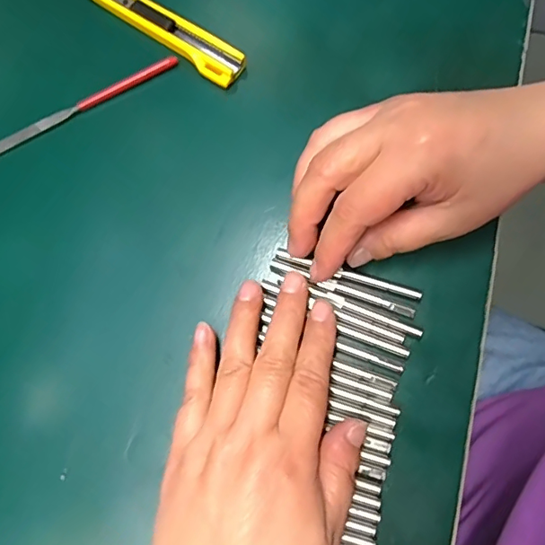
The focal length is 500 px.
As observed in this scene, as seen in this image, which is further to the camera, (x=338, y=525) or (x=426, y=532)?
(x=426, y=532)

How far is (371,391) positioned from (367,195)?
0.317 ft

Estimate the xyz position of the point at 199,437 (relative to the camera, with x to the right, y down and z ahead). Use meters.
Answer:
(-0.032, 0.074, 0.224)

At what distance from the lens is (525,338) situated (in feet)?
1.419

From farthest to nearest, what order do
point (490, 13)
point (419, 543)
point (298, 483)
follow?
point (490, 13)
point (419, 543)
point (298, 483)

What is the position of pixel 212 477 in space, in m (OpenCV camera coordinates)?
(-0.025, 0.085, 0.207)

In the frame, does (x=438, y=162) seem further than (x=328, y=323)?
No

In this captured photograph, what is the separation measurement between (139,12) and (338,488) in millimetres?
292

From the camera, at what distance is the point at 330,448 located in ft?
0.731

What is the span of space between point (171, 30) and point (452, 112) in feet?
0.595

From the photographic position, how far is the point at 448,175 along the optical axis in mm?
217

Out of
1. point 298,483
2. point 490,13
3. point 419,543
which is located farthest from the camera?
point 490,13

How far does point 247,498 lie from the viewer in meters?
0.199

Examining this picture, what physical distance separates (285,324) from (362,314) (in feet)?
0.143

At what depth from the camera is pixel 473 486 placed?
335 millimetres

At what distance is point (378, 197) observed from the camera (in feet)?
0.729

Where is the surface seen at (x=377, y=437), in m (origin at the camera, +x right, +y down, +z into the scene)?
(0.051, 0.080, 0.240)

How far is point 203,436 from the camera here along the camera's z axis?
0.732ft

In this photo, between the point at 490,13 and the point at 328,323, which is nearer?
the point at 328,323

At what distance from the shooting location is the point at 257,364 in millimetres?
232

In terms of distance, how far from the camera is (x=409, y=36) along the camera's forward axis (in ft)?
1.097

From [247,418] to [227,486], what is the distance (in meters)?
0.029
